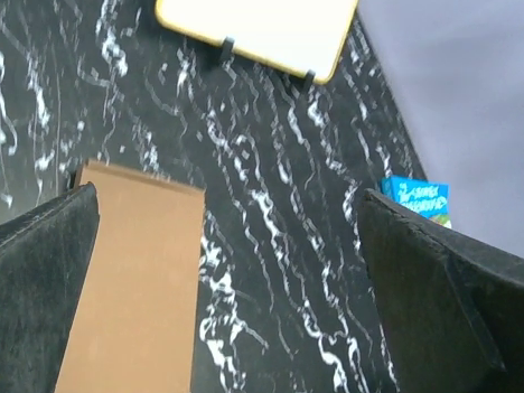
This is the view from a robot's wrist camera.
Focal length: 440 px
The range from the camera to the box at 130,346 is 37.7 cm.
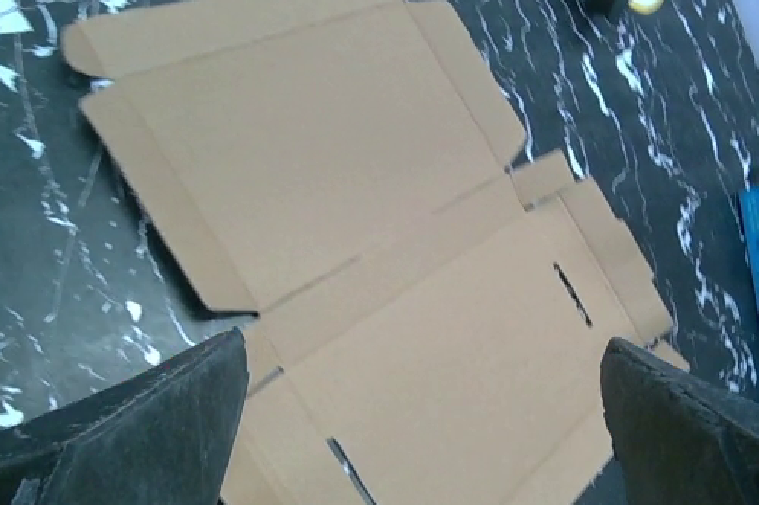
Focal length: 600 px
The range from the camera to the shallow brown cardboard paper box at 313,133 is 33.3 cm.
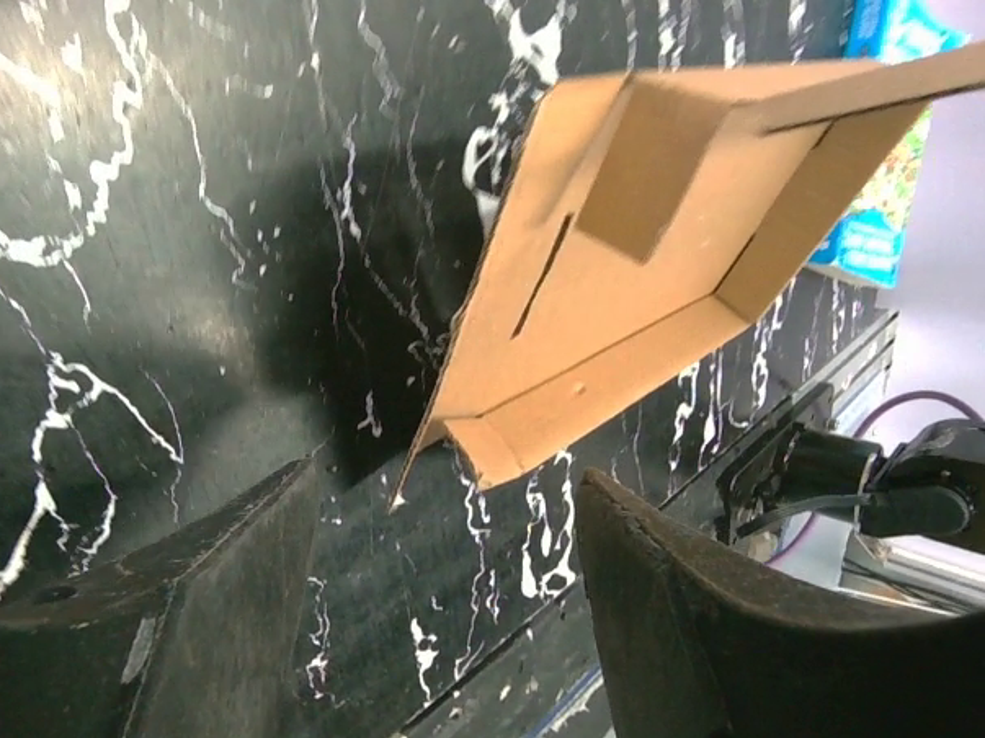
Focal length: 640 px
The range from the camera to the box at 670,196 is 15.7 cm.
